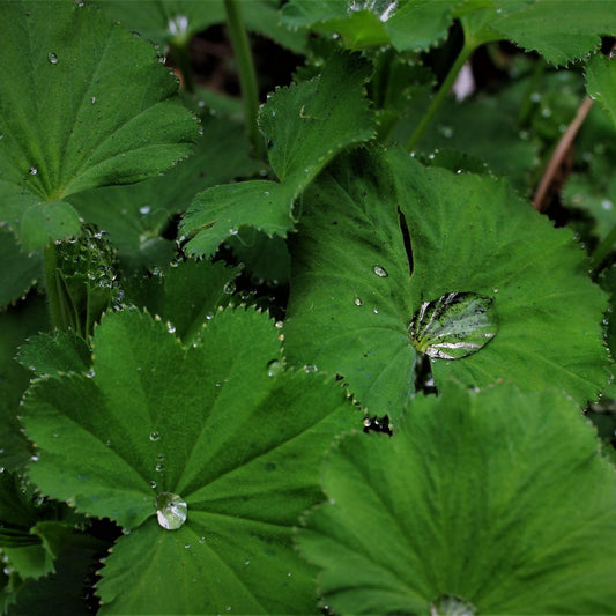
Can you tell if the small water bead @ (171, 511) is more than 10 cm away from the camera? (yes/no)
Yes

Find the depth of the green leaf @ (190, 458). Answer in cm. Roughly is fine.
21 cm

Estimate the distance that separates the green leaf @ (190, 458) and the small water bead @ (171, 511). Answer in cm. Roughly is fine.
1 cm

